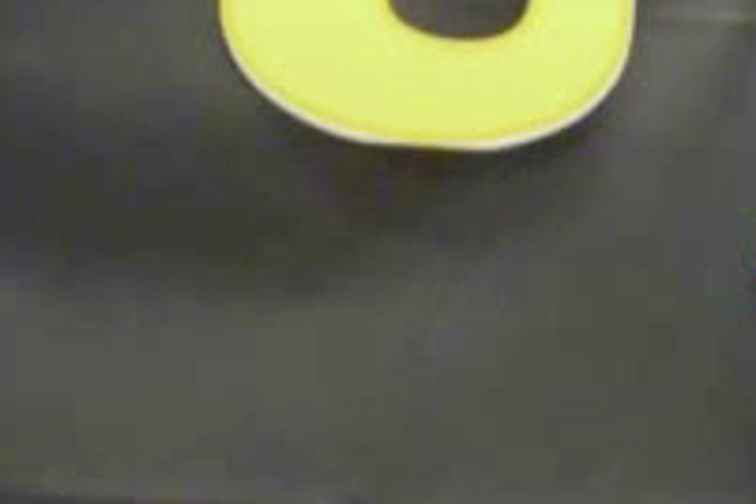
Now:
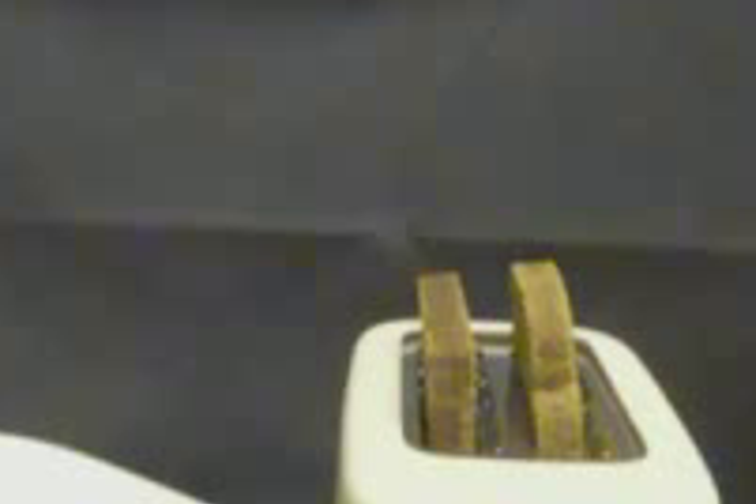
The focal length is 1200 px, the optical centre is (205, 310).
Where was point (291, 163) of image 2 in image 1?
[241, 436]
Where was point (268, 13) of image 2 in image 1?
[222, 295]
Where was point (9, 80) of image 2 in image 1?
out of view
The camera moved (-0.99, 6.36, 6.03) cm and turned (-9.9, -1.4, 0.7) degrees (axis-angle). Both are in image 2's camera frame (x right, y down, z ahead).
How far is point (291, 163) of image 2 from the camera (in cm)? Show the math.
Match in image 1: (241, 436)
Lens distortion: too large to triangulate
Depth ≈ 78.1 cm
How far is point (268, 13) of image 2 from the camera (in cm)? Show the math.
Match in image 1: (222, 295)
Lens distortion: too large to triangulate
Depth ≈ 75.6 cm
